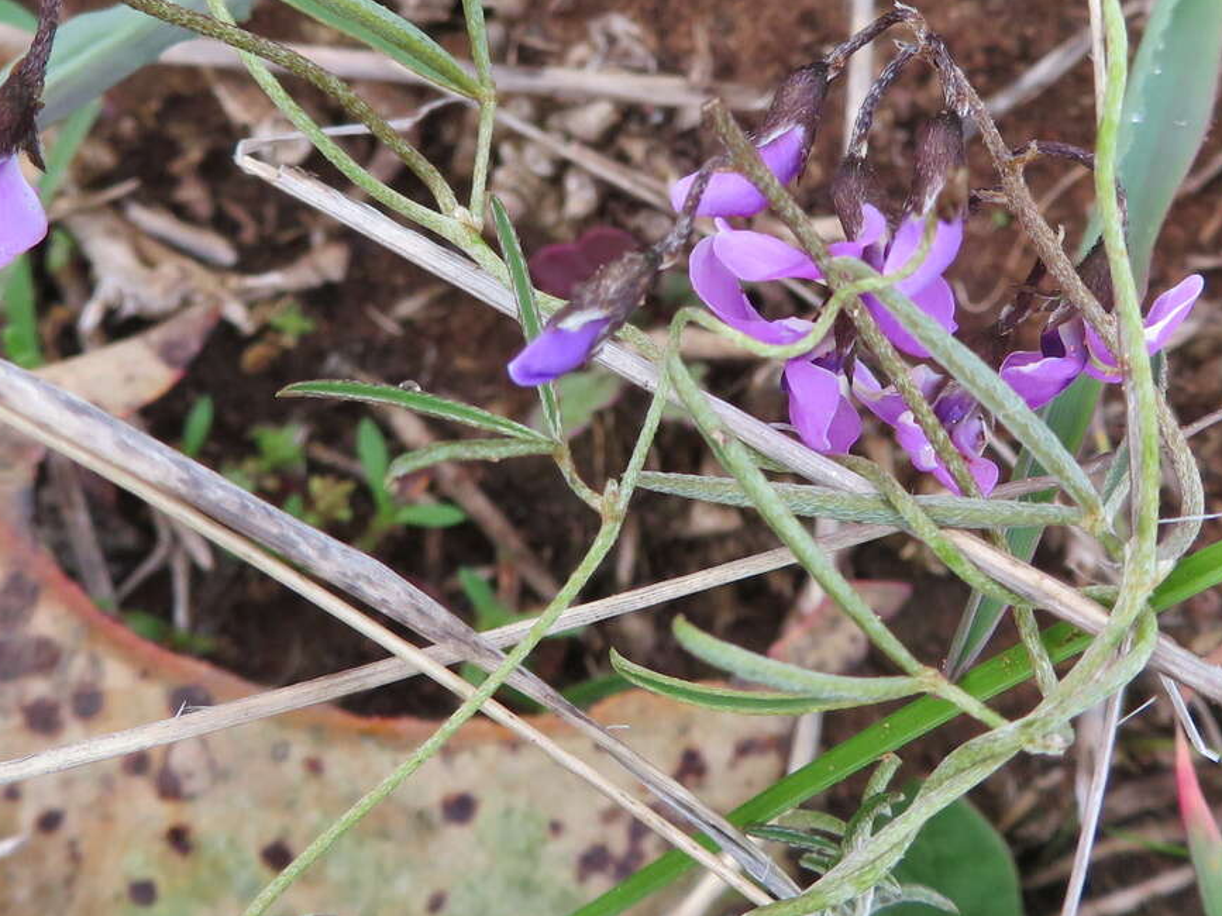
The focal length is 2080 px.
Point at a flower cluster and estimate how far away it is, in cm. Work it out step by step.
Pixel: (842, 351)
Edges: (594, 271), (1159, 351)
Size in the image = sqrt((1159 - 594)^2 + (351 - 271)^2) = 571 px
Physical size ≈ 3.5 cm
Depth = focal length * physical size / size in the image = 2080 * 3.5 / 571 = 12.7 cm
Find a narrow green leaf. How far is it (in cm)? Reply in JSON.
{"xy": [1186, 34], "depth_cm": 15.6}
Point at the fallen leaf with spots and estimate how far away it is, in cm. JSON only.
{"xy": [216, 792], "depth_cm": 16.7}
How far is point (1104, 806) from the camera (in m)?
0.17
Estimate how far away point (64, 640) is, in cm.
17.1
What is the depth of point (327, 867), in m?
0.16
